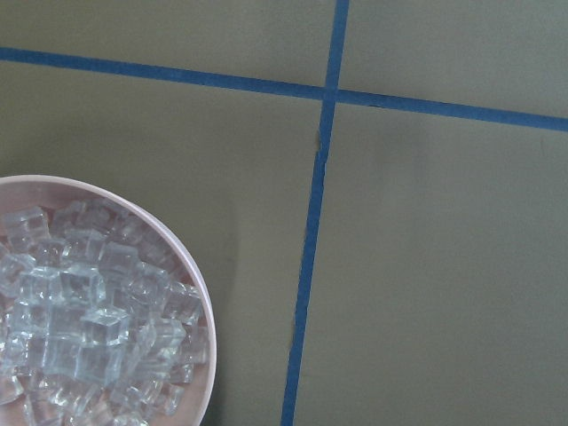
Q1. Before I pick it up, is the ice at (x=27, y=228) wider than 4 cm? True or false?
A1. False.

